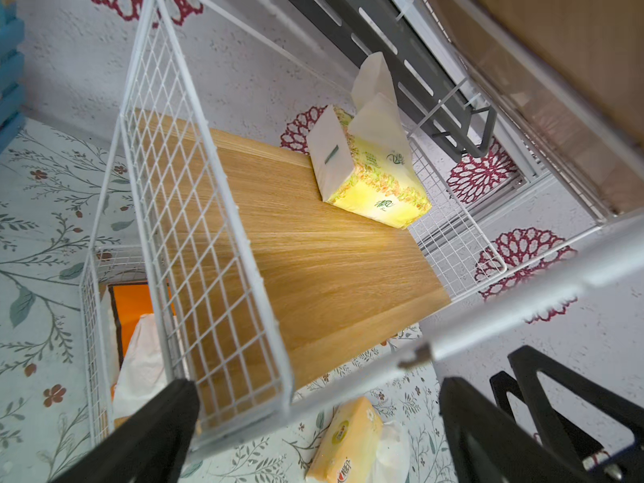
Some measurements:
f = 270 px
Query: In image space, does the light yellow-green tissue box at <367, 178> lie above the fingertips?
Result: yes
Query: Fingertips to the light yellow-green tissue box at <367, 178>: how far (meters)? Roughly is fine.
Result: ~0.17 meters
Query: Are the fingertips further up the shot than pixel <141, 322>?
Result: no
